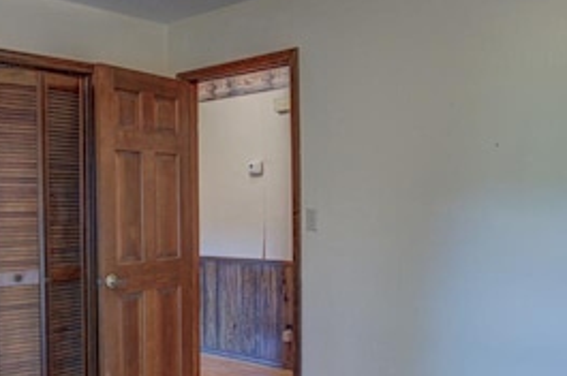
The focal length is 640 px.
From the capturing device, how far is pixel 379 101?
333cm

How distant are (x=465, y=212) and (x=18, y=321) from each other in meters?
2.32

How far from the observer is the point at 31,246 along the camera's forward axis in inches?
133

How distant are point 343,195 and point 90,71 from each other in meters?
1.58

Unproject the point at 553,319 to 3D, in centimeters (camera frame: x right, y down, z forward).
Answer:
(106, 54, 287)

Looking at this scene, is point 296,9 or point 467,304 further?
point 296,9

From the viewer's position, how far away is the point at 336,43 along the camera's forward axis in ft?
11.4

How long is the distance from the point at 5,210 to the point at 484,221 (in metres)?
2.35

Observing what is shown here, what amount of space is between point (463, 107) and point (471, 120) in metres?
0.07

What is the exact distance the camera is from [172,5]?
3791 mm

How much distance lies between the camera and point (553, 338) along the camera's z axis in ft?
9.41

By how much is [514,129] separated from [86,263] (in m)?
2.32

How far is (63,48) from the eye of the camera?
3550mm

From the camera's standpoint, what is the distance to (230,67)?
152 inches

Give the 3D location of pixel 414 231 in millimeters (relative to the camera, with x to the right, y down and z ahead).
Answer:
(581, 210, 3200)

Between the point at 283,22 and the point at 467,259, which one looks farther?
the point at 283,22

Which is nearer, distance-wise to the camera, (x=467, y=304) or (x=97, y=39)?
(x=467, y=304)

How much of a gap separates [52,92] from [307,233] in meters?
1.63

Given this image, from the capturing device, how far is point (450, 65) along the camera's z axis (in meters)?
3.13

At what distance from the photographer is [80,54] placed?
365 cm

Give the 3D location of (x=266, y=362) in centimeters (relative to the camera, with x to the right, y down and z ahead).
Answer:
(-17, 150, 555)
